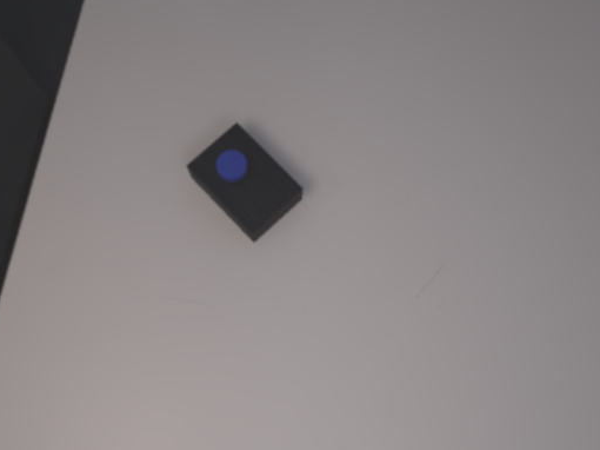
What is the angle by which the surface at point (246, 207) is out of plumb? about 90 degrees
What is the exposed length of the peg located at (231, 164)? about 0.7 cm
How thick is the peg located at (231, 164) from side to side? about 2.5 cm
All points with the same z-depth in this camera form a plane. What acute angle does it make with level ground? about 16 degrees
